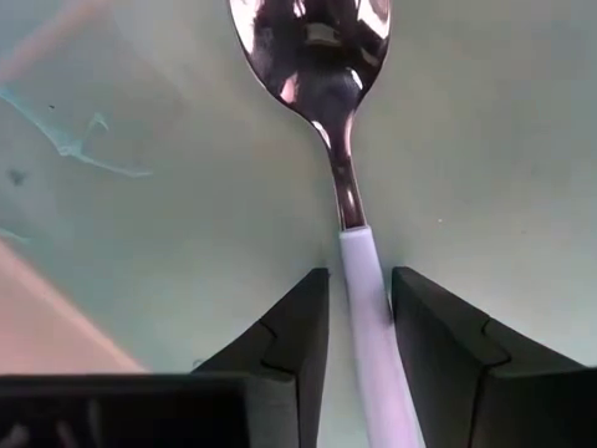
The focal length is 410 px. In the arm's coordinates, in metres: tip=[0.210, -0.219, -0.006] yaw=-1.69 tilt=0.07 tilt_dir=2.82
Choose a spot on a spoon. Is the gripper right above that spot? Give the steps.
Spoon: at (328, 88)
Going straight down, the gripper lands at: (370, 291)
Gap right in the picture: about -0.011 m
Gap up in the picture: about 0.052 m
Picture right, in the arm's axes = (cos(yaw), sin(yaw)) = (cos(-1.69), sin(-1.69)) = (-0.119, -0.993)
Picture up, in the arm's axes = (-sin(yaw), cos(yaw)) = (0.993, -0.119)
Move = gap right * picture right + gap up * picture up = -0.011 * (-0.119, -0.993) + 0.052 * (0.993, -0.119) = (0.053, 0.005) m
Goal = tip + move = (0.210, -0.219) + (0.053, 0.005) = (0.263, -0.214) m
Distance to move = sqrt(0.053^2 + 0.005^2) = 0.053 m
Lined up (within 0.02 m)? 0.053 >= 0.02, so no
